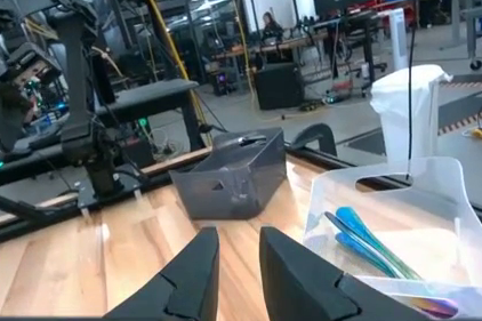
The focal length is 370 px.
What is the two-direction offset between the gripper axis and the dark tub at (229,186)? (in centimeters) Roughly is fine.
2 right and 15 down

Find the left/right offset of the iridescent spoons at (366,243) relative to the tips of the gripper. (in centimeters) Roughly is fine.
15 right

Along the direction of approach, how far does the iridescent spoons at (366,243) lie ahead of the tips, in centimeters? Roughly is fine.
23

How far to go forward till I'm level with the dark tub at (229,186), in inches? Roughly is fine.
16

